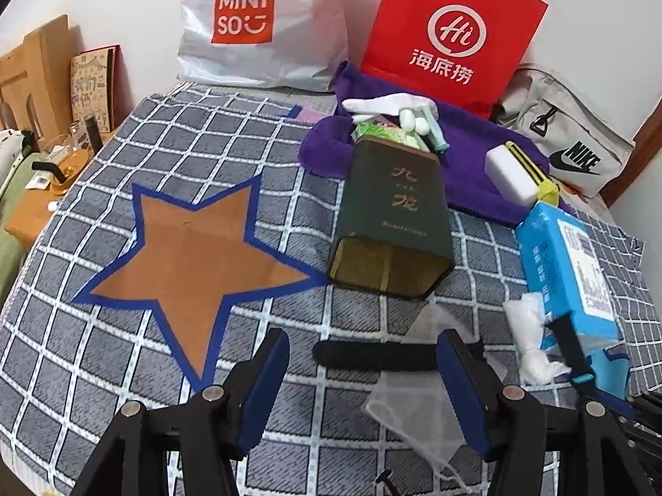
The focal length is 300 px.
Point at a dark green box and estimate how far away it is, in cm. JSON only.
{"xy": [393, 233], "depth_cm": 18.5}
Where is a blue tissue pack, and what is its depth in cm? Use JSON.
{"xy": [560, 261], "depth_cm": 24.0}
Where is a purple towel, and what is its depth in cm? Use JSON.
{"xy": [325, 150], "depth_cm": 26.6}
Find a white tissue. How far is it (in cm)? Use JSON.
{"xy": [525, 314], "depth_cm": 24.6}
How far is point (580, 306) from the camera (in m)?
0.212
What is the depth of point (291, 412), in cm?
16.3
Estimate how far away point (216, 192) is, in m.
0.239
